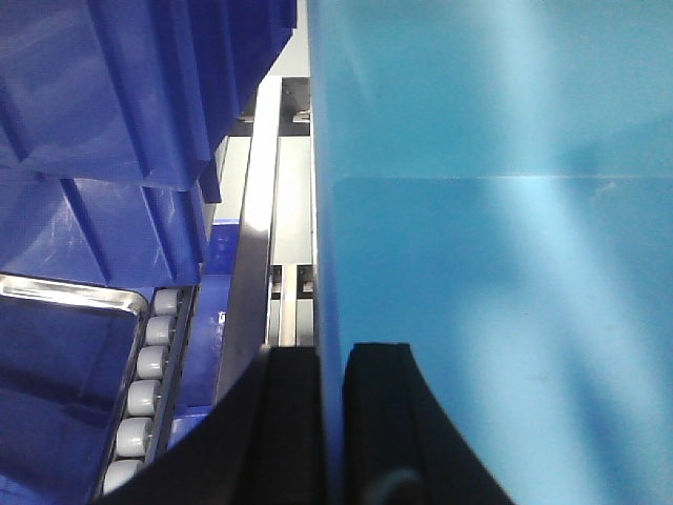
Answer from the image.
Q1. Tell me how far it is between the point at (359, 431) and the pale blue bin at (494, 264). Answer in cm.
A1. It comes to 15.1 cm.

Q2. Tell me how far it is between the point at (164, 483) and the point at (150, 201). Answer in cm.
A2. It comes to 39.8 cm.

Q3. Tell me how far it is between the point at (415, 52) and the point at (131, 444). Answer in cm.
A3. It comes to 37.1 cm.

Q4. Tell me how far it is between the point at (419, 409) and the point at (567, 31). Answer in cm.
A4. It comes to 18.6 cm.

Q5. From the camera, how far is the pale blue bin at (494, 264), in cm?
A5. I'd say 21.6 cm.

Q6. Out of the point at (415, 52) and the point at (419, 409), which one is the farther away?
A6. the point at (415, 52)

